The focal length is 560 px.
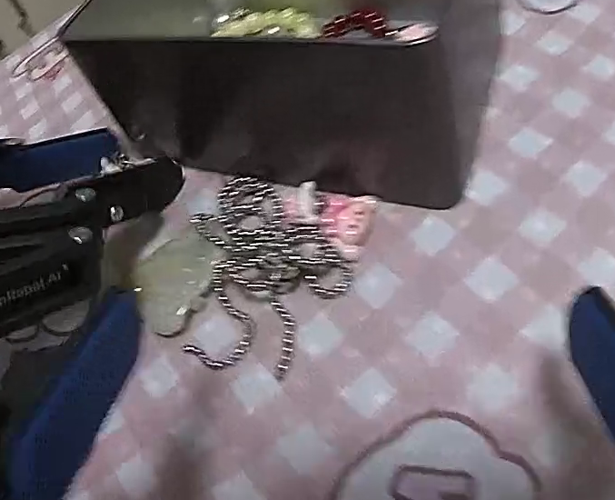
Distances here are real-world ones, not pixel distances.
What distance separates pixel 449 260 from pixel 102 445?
125 mm

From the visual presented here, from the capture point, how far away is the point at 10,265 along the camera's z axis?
0.424 feet

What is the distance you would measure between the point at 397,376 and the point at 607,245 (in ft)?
0.24

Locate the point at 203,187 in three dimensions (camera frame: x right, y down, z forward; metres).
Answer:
(-0.040, -0.023, 0.213)

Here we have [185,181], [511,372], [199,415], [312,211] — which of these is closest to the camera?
[511,372]

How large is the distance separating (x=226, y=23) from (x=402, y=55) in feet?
0.51

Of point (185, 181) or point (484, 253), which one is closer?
point (484, 253)

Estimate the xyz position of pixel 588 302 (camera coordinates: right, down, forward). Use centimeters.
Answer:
(5.5, 1.2, 10.2)

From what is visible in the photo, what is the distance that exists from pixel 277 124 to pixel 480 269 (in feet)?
0.25

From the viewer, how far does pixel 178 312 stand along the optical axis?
7.08 inches

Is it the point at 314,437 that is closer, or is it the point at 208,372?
the point at 314,437

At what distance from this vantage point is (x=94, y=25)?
0.19m

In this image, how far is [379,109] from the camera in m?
0.15

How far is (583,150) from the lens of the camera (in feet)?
0.56

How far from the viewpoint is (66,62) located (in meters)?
0.30

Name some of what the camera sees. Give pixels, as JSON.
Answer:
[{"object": "chain", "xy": [264, 275]}]

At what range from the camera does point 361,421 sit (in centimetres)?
15.0

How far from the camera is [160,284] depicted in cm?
18.6
